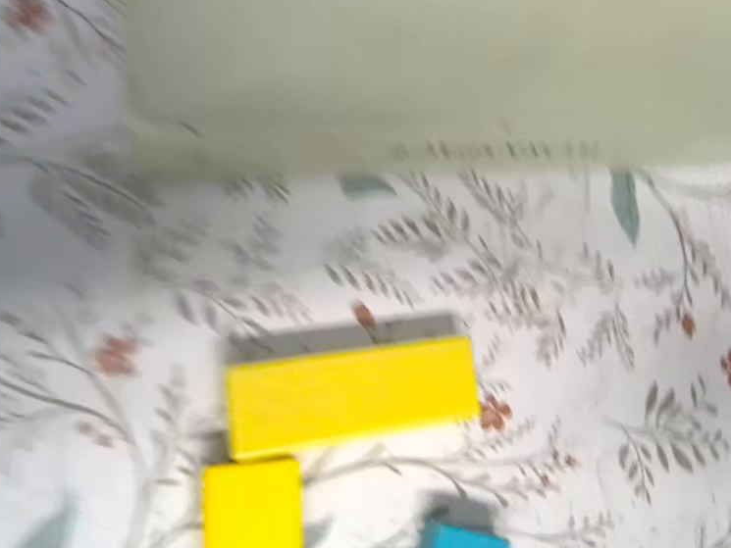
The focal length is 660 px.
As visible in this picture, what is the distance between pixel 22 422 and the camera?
8.40 inches

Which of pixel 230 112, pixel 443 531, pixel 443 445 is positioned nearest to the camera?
pixel 230 112

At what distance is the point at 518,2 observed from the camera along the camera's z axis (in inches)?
9.64

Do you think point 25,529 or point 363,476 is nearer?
point 25,529

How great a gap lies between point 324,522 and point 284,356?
0.184 ft

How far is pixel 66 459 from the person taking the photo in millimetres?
215

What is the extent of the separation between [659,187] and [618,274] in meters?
0.048

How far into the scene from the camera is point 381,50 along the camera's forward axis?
0.225 metres

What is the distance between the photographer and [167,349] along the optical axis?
0.229 m

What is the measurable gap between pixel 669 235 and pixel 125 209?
232mm

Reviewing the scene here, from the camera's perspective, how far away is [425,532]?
23.7 cm

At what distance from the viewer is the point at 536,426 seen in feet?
0.857

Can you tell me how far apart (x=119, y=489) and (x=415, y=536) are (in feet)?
0.336

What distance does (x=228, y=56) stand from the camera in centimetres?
21.0

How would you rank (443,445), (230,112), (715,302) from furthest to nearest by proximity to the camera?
1. (715,302)
2. (443,445)
3. (230,112)

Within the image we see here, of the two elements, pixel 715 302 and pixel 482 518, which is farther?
pixel 715 302

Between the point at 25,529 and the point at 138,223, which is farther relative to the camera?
the point at 138,223

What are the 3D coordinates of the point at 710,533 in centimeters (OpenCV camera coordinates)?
(15.2, 10.7, 27.5)

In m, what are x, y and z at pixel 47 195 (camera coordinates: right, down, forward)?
(-0.103, -0.024, 0.227)

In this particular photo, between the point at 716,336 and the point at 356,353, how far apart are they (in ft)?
0.584

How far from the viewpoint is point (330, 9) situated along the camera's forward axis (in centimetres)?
22.2

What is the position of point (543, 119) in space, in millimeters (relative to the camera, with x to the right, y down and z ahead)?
(66, -53, 239)

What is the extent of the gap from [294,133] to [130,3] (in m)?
0.059
